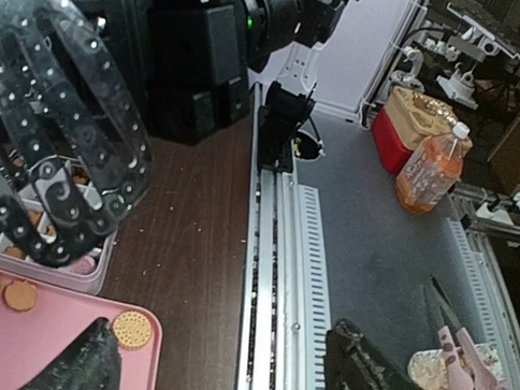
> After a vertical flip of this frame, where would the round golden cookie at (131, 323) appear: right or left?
left
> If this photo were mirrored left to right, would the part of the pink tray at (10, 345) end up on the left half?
no
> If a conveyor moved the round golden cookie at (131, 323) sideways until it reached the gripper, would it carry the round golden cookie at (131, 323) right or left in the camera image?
right
